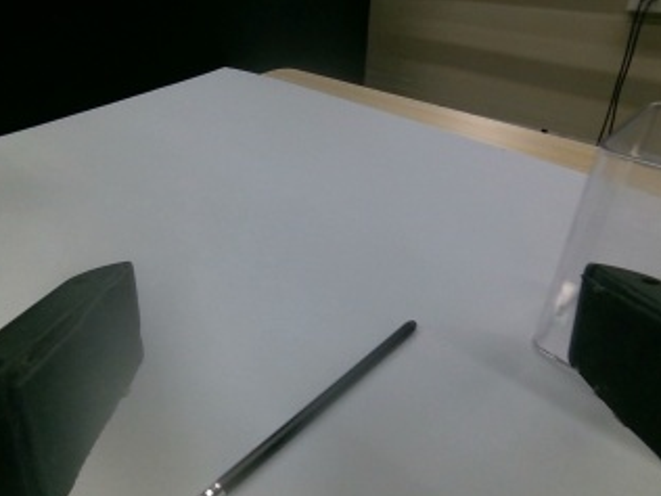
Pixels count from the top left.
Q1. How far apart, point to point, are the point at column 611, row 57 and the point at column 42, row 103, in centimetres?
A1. 133.6 centimeters.

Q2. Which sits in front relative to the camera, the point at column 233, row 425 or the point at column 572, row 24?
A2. The point at column 233, row 425.

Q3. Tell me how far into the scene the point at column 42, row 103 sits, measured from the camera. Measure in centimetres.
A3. 71.8 centimeters.

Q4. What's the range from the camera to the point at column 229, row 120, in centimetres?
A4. 45.2 centimeters.

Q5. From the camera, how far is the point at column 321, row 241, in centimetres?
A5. 28.6 centimeters.

